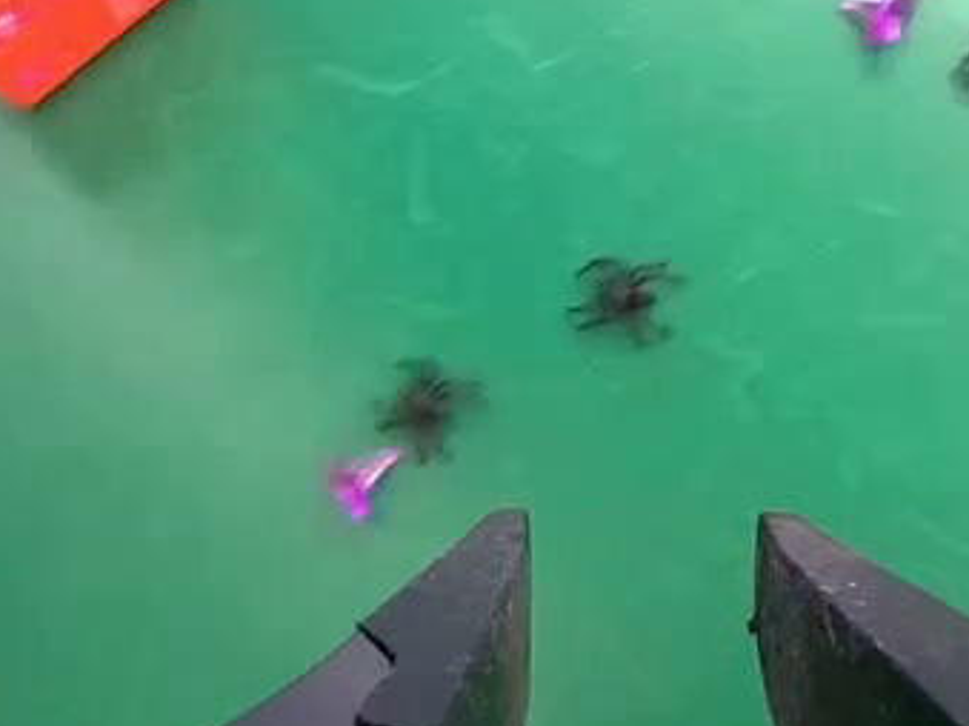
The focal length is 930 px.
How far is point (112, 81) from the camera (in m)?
0.343
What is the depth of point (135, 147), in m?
0.331
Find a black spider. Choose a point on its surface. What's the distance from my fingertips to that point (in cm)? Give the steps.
Where the fingertips would meet: at (666, 564), depth ≈ 10.9 cm
Black spider: at (418, 413), depth ≈ 27.9 cm
Ahead = object depth − fingertip depth = 27.9 − 10.9 = 17.0 cm
Right of the fingertips ≈ -5.8 cm
Down from the fingertips ≈ -1.6 cm
Distance = √(ahead² + right² + down²) = √(17.0² + (-5.8)² + (-1.6)²) = 18.0 cm
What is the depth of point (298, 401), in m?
0.287
